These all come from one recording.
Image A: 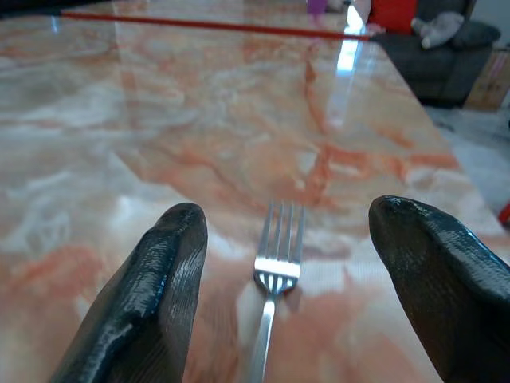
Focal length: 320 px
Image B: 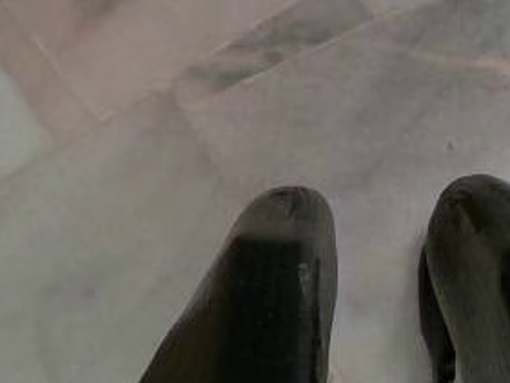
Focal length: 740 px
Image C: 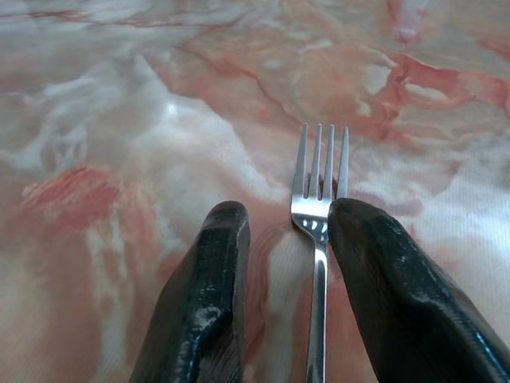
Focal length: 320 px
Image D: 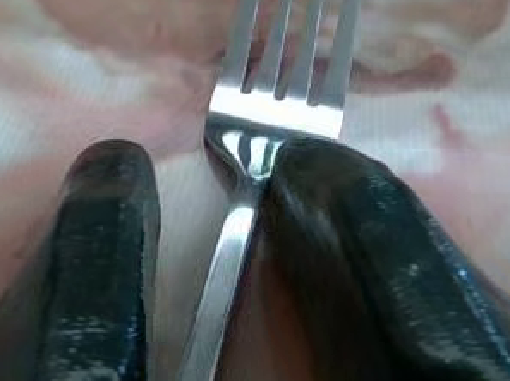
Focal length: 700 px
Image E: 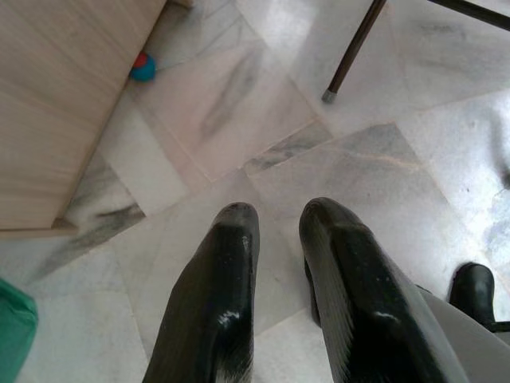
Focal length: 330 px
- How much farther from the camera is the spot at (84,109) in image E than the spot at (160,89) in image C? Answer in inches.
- 15.1 inches
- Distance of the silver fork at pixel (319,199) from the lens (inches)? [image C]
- 5.5 inches
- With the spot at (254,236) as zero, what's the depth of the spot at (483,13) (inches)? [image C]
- 5.4 inches
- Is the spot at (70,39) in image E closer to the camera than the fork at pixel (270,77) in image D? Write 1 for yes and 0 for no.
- 0
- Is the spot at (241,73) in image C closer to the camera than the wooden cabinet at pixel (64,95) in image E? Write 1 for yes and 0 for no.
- 1
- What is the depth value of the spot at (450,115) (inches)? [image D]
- 5.2 inches
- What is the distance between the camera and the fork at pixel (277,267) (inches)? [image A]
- 6.6 inches
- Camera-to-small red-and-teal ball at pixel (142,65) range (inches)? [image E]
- 27.7 inches
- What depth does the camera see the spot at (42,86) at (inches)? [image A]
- 15.5 inches
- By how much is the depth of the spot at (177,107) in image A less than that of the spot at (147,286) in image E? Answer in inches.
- 13.8 inches
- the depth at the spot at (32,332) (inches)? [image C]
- 4.3 inches
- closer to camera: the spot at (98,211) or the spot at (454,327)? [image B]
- the spot at (454,327)
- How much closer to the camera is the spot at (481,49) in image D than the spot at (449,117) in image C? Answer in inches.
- 1.4 inches
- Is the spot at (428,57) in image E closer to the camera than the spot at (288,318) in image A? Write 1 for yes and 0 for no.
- 0
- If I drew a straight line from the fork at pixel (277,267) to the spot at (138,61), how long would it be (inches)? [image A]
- 17.8 inches
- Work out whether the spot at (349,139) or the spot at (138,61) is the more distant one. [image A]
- the spot at (138,61)
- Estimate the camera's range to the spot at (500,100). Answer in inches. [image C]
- 7.5 inches
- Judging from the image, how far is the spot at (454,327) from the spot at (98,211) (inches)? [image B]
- 26.2 inches
